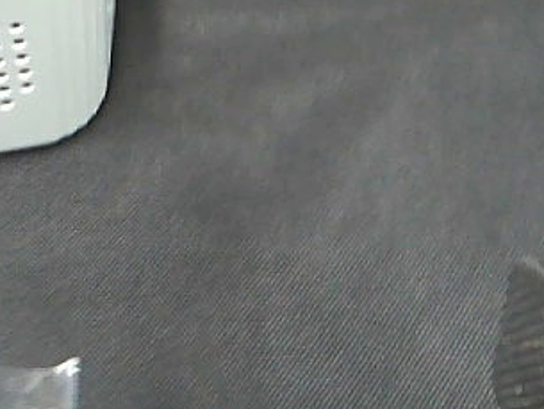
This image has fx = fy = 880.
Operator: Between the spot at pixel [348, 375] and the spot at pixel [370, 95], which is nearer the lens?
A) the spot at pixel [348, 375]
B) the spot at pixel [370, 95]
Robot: A
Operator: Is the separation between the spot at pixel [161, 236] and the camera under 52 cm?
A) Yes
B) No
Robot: A
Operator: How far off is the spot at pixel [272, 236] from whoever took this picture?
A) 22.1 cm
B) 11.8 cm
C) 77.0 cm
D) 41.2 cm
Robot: D
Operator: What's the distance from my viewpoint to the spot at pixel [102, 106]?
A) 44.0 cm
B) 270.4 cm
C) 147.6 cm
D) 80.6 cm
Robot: A
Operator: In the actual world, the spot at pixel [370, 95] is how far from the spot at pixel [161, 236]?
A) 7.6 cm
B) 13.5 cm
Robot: B
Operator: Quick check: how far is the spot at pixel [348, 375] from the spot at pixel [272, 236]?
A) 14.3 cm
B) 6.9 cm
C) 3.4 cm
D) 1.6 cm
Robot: B
